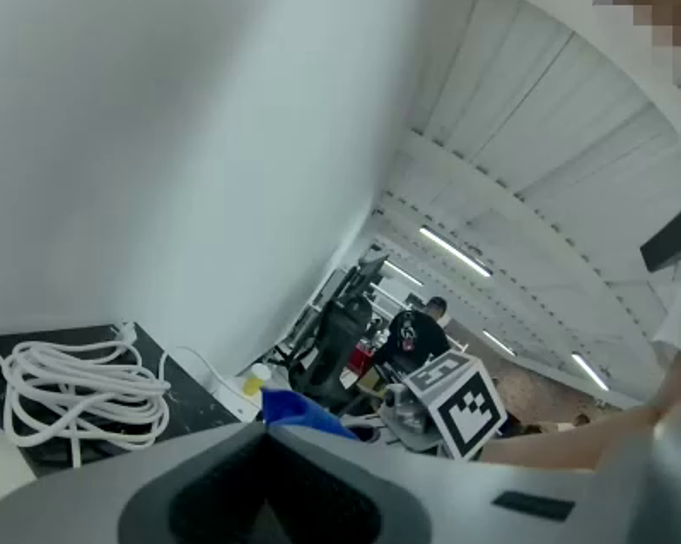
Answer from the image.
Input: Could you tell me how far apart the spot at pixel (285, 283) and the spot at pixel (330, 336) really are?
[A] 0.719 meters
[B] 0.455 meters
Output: A
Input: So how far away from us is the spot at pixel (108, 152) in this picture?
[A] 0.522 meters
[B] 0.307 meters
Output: B
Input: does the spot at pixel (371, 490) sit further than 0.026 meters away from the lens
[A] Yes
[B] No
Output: A
